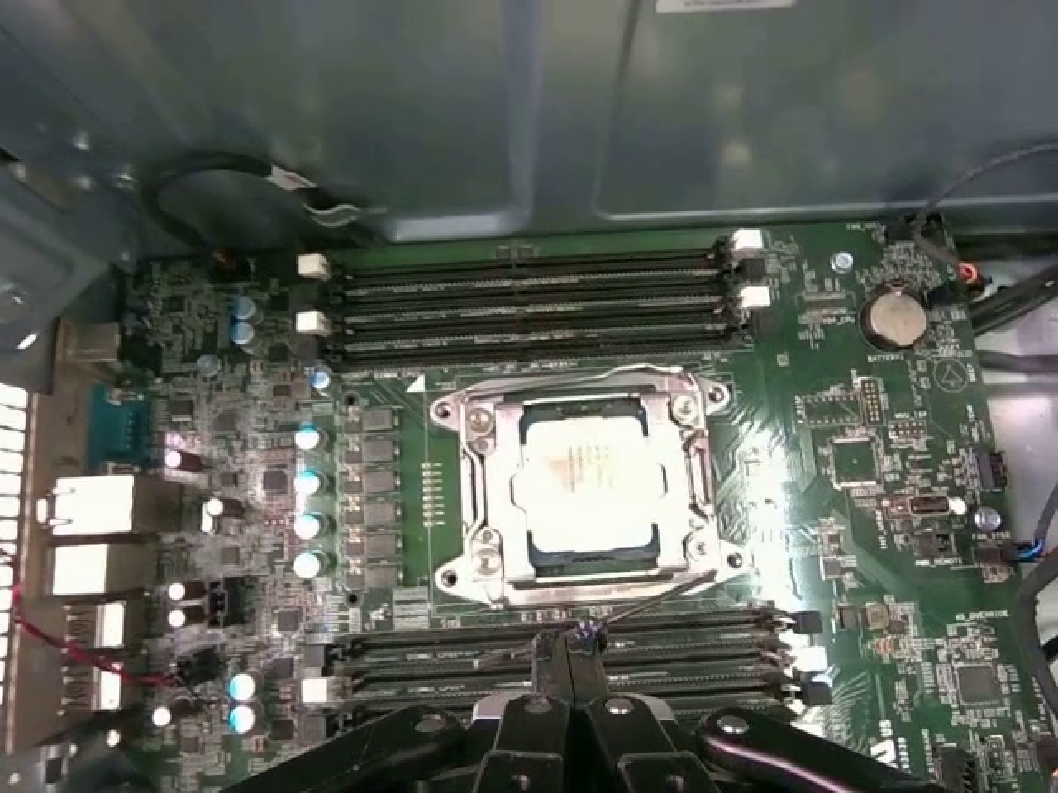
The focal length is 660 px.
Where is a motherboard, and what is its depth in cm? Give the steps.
Pixel: (435, 453)
Opposite edges: (171, 508), (1004, 507)
Size in pixels = √((1004 - 171)² + (508 - 507)²) = 833 px
Real size ≈ 28.3 cm
Depth = focal length × real size / size in pixels = 660 × 28.3 / 833 = 22.4 cm
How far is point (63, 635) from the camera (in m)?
0.20
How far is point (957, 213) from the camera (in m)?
0.24
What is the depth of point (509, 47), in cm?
15.1
